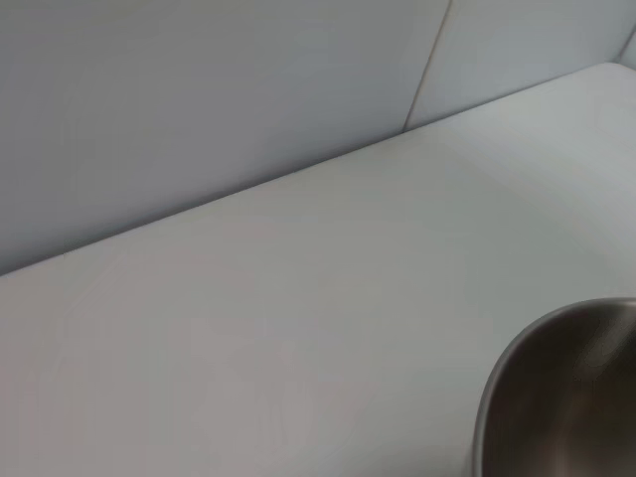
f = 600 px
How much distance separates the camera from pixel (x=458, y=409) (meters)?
0.309
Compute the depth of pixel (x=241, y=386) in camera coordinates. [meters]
0.294
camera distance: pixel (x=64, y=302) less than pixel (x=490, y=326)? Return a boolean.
true
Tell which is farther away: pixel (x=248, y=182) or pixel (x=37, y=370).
pixel (x=248, y=182)
